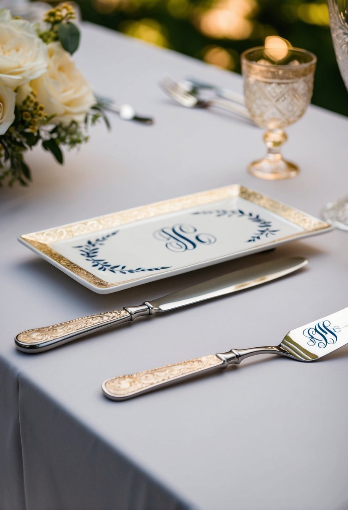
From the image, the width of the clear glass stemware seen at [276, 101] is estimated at 7.2 cm.
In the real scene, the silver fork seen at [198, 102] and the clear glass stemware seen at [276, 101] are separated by 26.7 cm, point to point.
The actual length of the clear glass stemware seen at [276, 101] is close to 14.8 cm.
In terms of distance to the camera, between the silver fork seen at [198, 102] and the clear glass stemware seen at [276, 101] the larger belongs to the silver fork.
